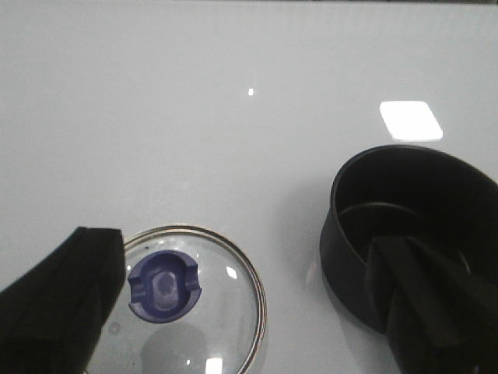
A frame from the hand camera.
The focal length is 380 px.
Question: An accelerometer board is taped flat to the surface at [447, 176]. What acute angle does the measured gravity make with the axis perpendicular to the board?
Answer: 87°.

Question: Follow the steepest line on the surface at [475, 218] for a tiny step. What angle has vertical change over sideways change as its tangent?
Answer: 89°.

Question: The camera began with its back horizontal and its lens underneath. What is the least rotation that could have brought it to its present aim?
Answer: 39°.

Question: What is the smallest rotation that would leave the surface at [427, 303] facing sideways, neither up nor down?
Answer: 64°.

